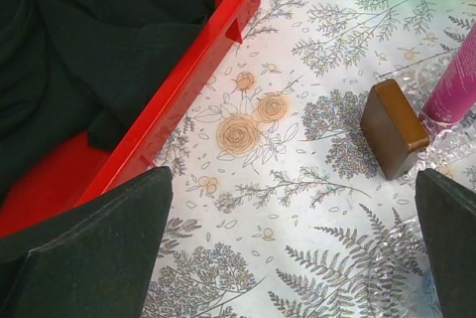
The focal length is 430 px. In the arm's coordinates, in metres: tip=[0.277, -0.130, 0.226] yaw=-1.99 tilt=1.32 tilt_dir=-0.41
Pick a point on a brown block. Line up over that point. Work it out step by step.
Brown block: at (396, 135)
Spot straight below the gripper: (299, 260)
Error right in the picture ≈ 0.071 m
Error up in the picture ≈ 0.079 m
Picture right, in the arm's axes = (cos(yaw), sin(yaw)) = (cos(-1.99), sin(-1.99)) = (-0.407, -0.913)
Picture up, in the arm's axes = (-sin(yaw), cos(yaw)) = (0.913, -0.407)
Move = error right × picture right + error up × picture up = 0.071 × (-0.407, -0.913) + 0.079 × (0.913, -0.407) = (0.043, -0.097) m
New position = tip + move = (0.277, -0.130) + (0.043, -0.097) = (0.320, -0.227) m
Distance to move = √(0.043² + (-0.097)²) = 0.106 m
Lined up to begin with (within 0.02 m)? 0.106 ≥ 0.02, so no
